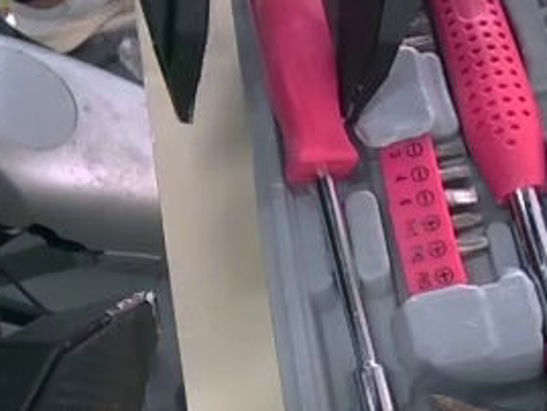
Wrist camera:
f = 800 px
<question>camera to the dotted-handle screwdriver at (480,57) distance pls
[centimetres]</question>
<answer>23.3 centimetres</answer>
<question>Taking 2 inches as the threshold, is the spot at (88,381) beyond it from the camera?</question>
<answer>yes</answer>
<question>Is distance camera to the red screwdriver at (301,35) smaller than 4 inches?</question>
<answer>no</answer>
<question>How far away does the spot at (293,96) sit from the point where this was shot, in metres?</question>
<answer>0.230 metres</answer>
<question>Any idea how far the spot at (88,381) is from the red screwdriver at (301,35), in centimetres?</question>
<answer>17.1 centimetres</answer>
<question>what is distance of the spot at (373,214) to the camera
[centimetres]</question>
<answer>22.3 centimetres</answer>
